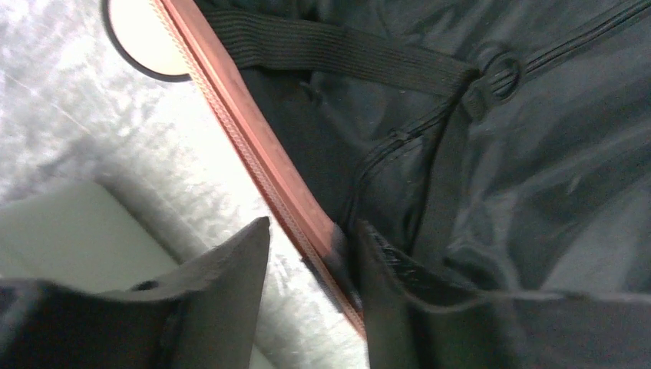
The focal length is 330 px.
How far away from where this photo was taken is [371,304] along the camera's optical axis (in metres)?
0.102

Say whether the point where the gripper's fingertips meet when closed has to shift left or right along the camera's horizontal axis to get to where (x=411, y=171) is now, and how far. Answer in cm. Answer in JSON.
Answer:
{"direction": "right", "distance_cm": 6.3}

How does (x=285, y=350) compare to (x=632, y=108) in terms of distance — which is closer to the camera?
(x=632, y=108)

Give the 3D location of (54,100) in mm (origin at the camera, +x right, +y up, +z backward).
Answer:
(-179, 57, -217)

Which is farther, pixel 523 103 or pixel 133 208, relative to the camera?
pixel 133 208

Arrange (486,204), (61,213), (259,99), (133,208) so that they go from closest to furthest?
(259,99) → (61,213) → (486,204) → (133,208)

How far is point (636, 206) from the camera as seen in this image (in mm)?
217

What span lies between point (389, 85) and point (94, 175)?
0.214 m

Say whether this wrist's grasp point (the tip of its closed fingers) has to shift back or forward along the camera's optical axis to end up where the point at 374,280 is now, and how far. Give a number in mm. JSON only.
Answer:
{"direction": "back", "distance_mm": 54}

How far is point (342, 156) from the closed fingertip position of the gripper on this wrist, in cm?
5.7

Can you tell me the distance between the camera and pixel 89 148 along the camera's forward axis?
0.752ft

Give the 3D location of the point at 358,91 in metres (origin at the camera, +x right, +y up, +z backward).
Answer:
(0.020, 0.056, -0.195)

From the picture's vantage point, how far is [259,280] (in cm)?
12.9

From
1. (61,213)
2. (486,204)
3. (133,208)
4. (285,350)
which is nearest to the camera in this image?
(61,213)

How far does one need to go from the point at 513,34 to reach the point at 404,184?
10.8cm

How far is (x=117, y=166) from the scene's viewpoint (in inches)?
9.20

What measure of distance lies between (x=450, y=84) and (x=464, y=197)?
0.240 ft

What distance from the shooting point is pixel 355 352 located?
295 mm

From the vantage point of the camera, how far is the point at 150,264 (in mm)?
226

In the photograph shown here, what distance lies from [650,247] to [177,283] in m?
0.289

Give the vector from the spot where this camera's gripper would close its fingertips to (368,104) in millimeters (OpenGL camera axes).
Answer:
(32, 67, -51)

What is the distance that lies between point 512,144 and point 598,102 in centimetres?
5.4

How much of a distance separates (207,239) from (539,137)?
0.793 ft

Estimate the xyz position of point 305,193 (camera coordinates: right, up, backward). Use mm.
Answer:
(-7, -2, -116)

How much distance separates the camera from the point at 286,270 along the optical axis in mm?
264

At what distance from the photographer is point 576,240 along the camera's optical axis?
0.226m

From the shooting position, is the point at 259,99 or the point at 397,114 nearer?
the point at 259,99
